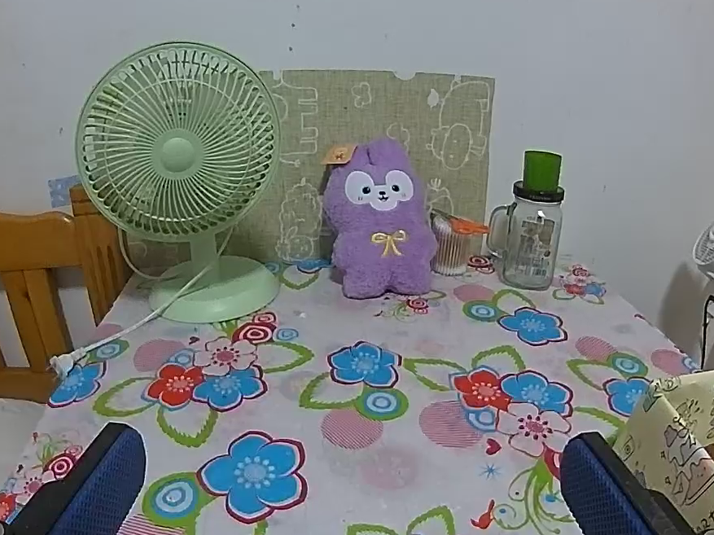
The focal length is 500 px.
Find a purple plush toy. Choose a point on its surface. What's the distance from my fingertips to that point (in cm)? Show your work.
Where the fingertips would meet: at (348, 415), depth ≈ 13.1 cm
Purple plush toy: at (383, 250), depth ≈ 62.7 cm
Forward = object depth - fingertip depth = 62.7 - 13.1 = 49.6 cm
Right of the fingertips ≈ 4.2 cm
Down from the fingertips ≈ -7.8 cm
Total distance = sqrt(forward^2 + right^2 + down^2) = sqrt(49.6^2 + 4.2^2 + (-7.8)^2) = 50.4 cm
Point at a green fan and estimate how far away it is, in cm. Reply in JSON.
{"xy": [179, 147], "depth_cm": 45.2}
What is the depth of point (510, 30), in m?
0.656
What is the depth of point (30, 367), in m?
0.754
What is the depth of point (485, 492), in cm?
34.7
